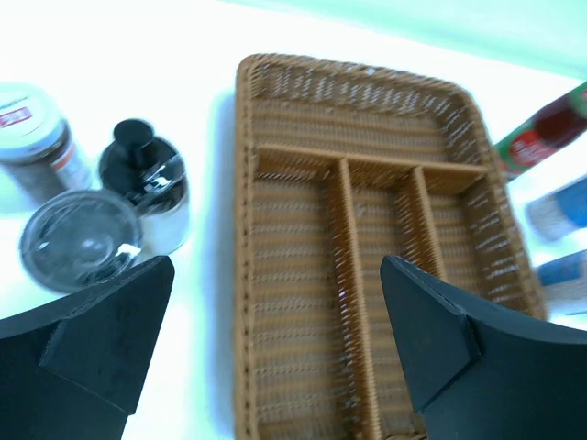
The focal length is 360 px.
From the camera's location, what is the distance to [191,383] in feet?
0.981

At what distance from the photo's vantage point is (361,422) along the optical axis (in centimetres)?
28.2

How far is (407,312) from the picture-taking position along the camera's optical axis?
11.9cm

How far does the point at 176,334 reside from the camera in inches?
12.25

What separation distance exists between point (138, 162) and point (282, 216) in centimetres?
17.0

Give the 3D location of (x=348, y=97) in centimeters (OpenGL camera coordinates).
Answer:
(7.6, 15.5, -43.4)

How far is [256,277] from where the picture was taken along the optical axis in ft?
1.105

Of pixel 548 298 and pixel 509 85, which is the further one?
pixel 509 85

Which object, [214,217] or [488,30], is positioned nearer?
[214,217]

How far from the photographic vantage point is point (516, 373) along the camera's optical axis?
61mm

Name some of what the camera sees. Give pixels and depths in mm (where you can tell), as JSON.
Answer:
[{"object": "clear-lidded jar", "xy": [78, 240]}, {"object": "dark-capped jar", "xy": [142, 179], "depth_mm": 238}, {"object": "wicker tray", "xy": [241, 275], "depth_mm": 283}, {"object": "grey-lidded jar", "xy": [32, 137], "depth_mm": 252}]

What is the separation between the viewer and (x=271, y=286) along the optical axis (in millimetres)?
338

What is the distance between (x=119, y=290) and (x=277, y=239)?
0.836ft

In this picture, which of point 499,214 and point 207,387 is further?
point 499,214

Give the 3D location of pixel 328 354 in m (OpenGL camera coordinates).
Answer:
(0.038, -0.118, -0.326)

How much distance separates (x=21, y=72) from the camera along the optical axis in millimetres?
376

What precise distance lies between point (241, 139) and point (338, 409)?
0.256 m

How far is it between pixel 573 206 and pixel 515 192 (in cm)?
7.4
